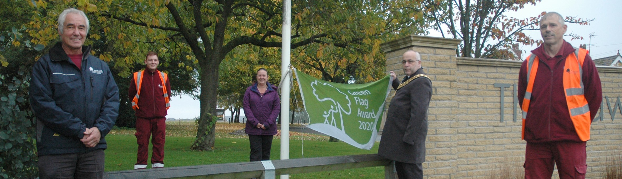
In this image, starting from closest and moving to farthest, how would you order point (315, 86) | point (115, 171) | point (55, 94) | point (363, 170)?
point (55, 94) < point (115, 171) < point (315, 86) < point (363, 170)

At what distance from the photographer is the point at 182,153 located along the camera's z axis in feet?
35.2

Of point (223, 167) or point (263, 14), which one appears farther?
point (263, 14)

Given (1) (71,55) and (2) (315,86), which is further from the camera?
(2) (315,86)

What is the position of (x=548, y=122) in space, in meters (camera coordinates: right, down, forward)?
(2.10, 0.29, 3.82)

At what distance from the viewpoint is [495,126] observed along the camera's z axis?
21.2ft

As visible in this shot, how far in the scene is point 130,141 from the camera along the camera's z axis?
15836mm

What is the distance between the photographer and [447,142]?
5848 millimetres

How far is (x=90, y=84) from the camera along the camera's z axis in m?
3.15

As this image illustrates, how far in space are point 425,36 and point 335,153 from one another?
7283mm

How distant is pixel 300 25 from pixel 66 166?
8.56m

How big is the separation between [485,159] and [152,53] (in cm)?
503

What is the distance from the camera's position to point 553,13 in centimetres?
388

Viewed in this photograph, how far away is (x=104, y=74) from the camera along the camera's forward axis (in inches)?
130

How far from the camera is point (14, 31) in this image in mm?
3770

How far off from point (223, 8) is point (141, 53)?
5.60 m

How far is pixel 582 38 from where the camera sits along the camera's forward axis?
41.3 ft

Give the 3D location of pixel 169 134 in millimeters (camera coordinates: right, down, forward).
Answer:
(-8583, 2707, 26172)

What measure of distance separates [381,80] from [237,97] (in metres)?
42.2

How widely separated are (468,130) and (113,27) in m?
9.09

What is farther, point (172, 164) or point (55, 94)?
point (172, 164)

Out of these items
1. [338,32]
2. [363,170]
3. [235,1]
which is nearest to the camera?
[363,170]

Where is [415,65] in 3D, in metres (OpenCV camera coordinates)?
(1.11, -0.25, 4.58)
